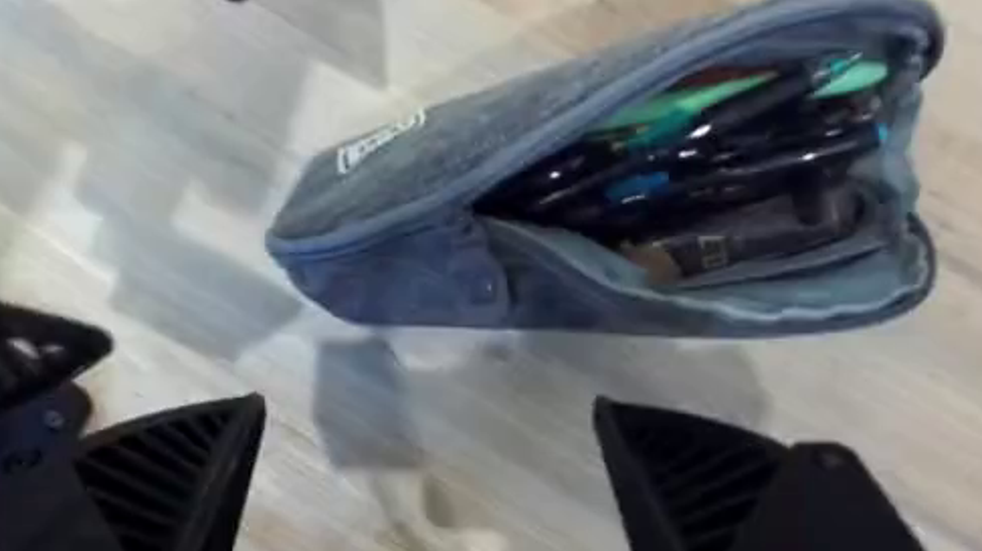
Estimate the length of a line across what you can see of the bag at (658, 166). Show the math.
True size ≈ 21.7 cm
Endpoints: (308, 166), (912, 166)
Size in pixels = 912 − 308 = 604 px
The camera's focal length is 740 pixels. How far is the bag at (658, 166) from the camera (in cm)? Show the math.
Distance = focal length × true size ÷ size in pixels = 740 × 21.7 ÷ 604 = 26.6 cm
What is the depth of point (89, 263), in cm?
34.6
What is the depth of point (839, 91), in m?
0.244
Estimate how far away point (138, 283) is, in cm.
34.4
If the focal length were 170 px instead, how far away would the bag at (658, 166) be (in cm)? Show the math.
Distance = focal length × true size ÷ size in pixels = 170 × 21.7 ÷ 604 = 6.1 cm
